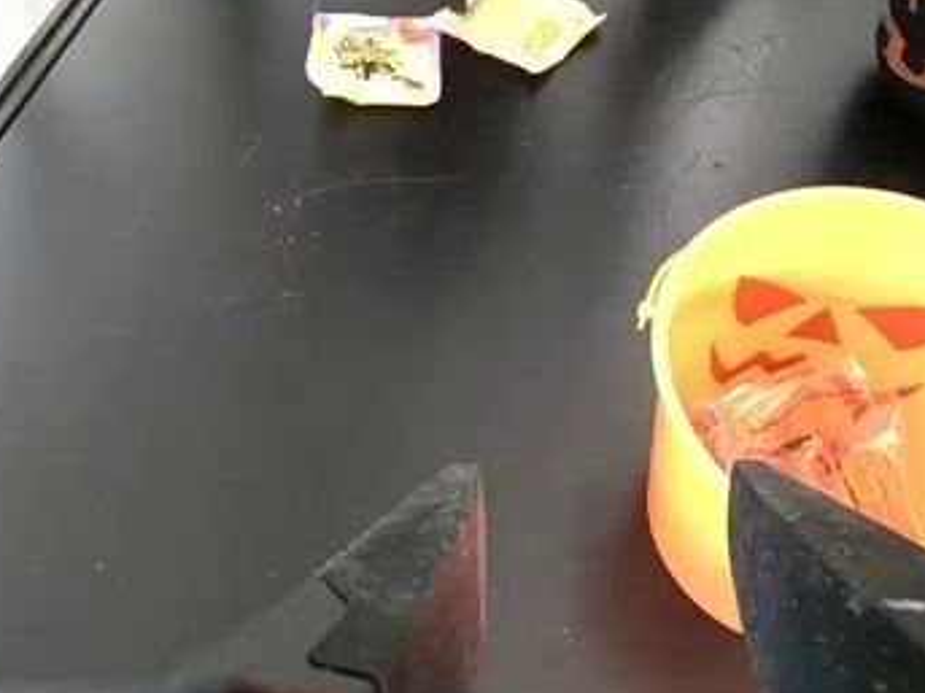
**How far must the arm move sideways so the gripper is aligned with the orange pumpkin-faced cup at column 834, row 273?
[A] 10.6 cm to the left [B] 10.6 cm to the right**
[B]

**Approach-axis distance from fingertips to the orange pumpkin-faced cup at column 834, row 273, please.
[A] 35.2 cm [B] 88.7 cm [C] 55.9 cm [D] 22.2 cm**
[D]

